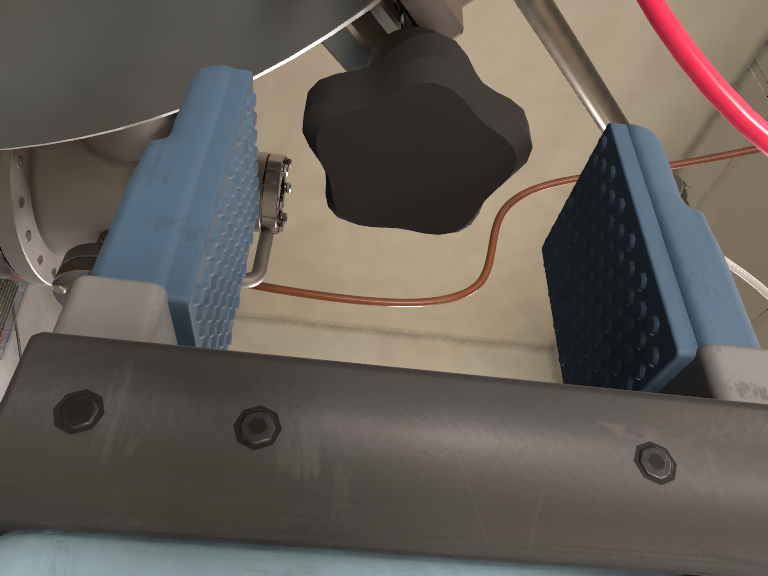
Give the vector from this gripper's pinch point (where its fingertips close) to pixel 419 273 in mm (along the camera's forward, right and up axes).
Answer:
(3144, 183, 53)

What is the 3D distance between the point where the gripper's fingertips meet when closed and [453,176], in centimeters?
0.8

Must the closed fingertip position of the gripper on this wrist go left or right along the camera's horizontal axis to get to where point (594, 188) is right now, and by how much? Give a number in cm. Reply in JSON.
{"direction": "right", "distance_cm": 3.4}

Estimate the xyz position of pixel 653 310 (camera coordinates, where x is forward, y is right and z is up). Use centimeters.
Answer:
(9.3, 4.1, -0.3)

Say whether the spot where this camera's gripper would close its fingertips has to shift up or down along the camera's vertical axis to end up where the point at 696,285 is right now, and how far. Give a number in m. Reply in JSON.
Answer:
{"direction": "down", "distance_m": 0.024}

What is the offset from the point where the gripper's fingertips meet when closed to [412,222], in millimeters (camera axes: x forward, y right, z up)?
(12, 0, -10)

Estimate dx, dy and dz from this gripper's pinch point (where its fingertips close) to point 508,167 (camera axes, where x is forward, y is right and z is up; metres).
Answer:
(-0.001, 0.019, 0.000)

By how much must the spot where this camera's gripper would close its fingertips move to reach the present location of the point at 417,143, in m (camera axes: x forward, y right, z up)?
(-0.006, 0.000, 0.004)

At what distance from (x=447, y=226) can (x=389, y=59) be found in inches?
1.60

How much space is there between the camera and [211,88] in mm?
105

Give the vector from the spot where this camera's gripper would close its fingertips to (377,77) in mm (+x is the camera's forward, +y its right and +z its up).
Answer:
(-11, -8, 16)

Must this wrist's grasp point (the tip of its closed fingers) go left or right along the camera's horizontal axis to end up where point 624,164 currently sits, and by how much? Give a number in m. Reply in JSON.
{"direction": "right", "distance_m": 0.036}

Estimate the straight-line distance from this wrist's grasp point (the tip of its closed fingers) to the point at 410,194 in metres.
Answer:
0.007

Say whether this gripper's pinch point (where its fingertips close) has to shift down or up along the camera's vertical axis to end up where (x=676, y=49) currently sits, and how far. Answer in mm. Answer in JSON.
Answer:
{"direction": "up", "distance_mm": 81}

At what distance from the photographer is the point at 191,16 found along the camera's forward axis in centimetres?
14.2

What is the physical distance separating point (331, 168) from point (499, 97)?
0.123 feet

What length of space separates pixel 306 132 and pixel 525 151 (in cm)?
4.5

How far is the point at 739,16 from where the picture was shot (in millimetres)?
2098

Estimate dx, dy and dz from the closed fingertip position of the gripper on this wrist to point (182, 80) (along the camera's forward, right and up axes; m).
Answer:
(0.027, -0.058, 0.028)

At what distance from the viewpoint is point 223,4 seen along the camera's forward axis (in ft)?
0.46
